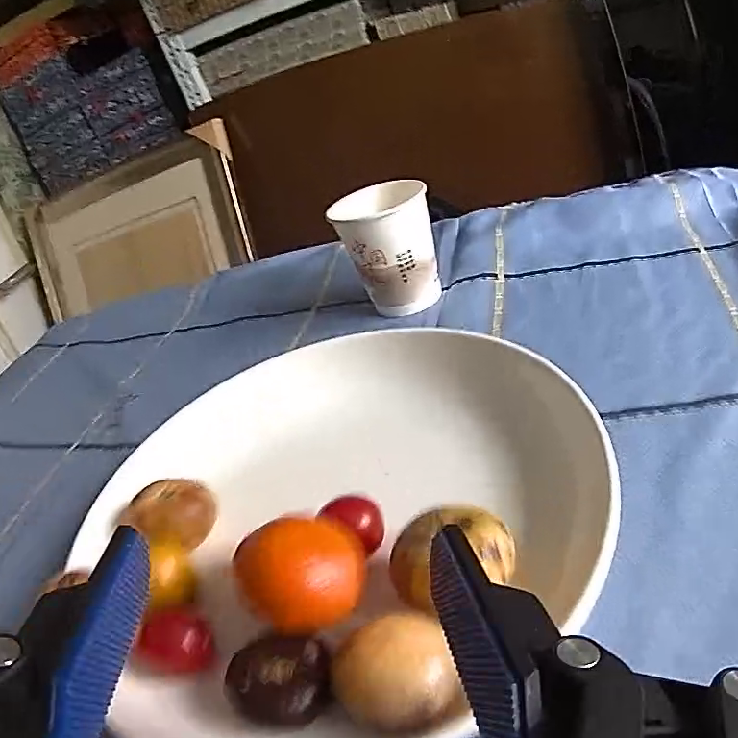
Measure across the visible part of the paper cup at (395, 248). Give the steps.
True size ≈ 6.2 cm
Edges: (348, 257), (435, 242)
Size in the image = √((435 − 348)² + (257 − 242)²) = 88 px
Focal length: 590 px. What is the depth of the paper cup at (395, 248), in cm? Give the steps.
Distance from the camera = focal length × true size ÷ size in the image = 590 × 6.2 ÷ 88 = 41.6 cm
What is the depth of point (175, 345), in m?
0.538
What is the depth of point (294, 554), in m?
0.203
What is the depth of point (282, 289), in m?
0.536
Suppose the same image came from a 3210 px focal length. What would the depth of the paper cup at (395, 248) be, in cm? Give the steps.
Distance from the camera = focal length × true size ÷ size in the image = 3210 × 6.2 ÷ 88 = 226.2 cm
